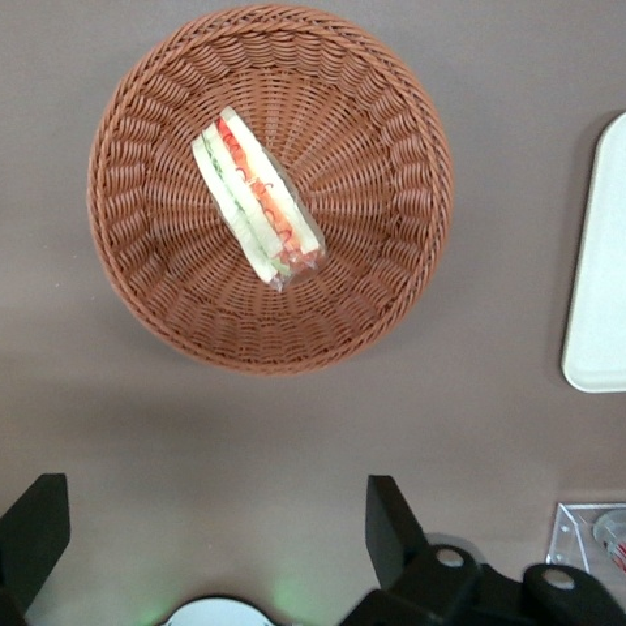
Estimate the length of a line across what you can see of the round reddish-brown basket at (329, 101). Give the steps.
Real size ≈ 28.7 cm
Edges: (89, 189), (451, 189)
Size in the image = 451 - 89 = 362 px
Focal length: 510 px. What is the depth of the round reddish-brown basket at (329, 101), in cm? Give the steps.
Depth = focal length · real size / size in the image = 510 · 28.7 / 362 = 40.4 cm
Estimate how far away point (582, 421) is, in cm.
52.6
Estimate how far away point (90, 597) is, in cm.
64.8
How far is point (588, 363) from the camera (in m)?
0.500
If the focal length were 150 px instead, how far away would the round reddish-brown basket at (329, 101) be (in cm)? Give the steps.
Depth = focal length · real size / size in the image = 150 · 28.7 / 362 = 11.9 cm
